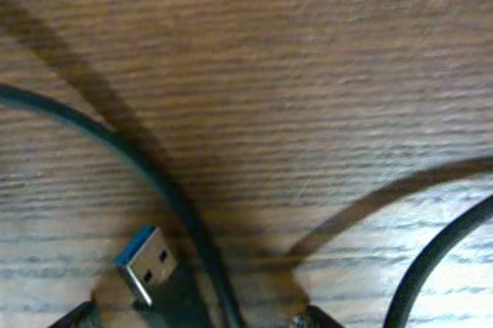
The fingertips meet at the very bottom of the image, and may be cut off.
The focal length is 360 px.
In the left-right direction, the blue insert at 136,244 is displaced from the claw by 0.6 in left.
